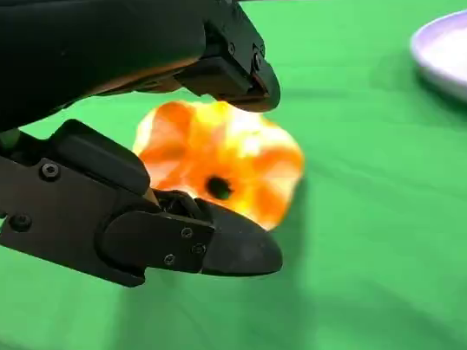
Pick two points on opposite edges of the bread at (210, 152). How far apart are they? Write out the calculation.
Real span ≈ 10.4 cm
Edges: (138, 126), (297, 183)
Span in pixels = √((297 - 138)² + (183 - 126)²) = 169 px
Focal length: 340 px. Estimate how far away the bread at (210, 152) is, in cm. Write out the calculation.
Depth = focal length × real span / span in pixels = 340 × 10.4 / 169 = 20.9 cm
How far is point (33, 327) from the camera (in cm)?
16.3
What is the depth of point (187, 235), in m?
0.10
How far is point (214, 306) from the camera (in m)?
0.15
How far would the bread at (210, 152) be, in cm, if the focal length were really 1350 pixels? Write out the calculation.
Depth = focal length × real span / span in pixels = 1350 × 10.4 / 169 = 83.1 cm
